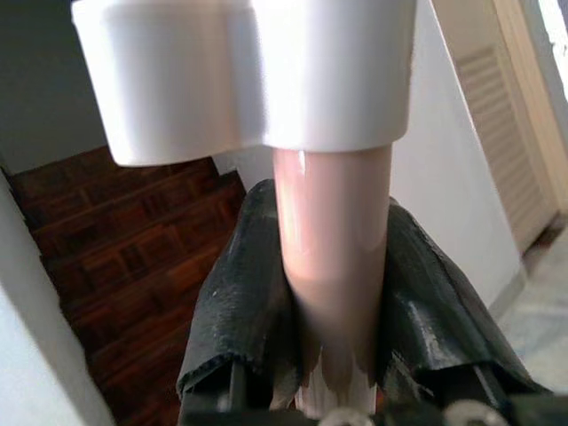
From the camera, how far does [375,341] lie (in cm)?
6.5

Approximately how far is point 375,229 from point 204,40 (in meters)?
0.05

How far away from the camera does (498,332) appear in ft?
0.20

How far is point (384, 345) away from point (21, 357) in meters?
0.73

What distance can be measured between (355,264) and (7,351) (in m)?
0.74

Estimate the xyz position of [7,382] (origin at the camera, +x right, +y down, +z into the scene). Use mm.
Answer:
(-450, 282, 580)

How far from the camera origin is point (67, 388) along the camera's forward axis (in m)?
0.63

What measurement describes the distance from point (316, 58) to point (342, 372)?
56mm

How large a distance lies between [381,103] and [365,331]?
4.1 centimetres

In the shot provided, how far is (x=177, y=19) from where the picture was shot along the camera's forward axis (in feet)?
0.22

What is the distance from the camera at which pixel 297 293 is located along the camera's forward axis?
0.06m

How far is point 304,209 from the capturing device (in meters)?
0.06

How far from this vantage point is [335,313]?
0.197 ft

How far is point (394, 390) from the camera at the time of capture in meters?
0.06

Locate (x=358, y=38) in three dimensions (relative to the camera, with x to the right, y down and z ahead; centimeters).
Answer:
(1.2, -2.9, 6.0)

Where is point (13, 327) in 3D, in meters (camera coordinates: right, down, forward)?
(-0.448, 0.195, 0.589)

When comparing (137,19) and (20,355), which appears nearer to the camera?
(137,19)

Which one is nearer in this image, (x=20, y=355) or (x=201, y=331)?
(x=201, y=331)

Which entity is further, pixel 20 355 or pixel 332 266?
pixel 20 355

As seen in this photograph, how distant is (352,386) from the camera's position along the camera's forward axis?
0.07 m
